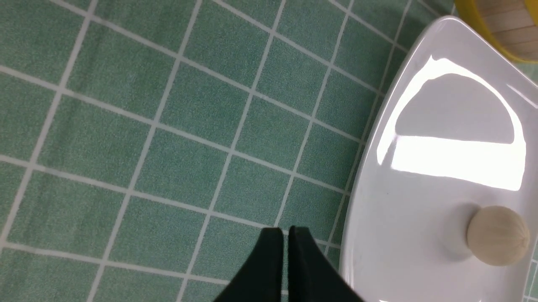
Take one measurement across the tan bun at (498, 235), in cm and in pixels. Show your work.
Physical span ≈ 5.1 cm
Opposite edges: (492, 265), (504, 206)
Span in pixels = √((504 - 492)² + (265 - 206)²) = 60 px
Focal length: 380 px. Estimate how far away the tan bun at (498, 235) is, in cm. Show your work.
Depth = focal length · physical span / span in pixels = 380 · 5.1 / 60 = 32.3 cm
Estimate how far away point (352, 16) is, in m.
0.27
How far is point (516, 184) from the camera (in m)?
0.37
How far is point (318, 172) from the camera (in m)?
0.26
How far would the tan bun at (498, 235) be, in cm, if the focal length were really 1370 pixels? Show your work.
Depth = focal length · physical span / span in pixels = 1370 · 5.1 / 60 = 116.4 cm
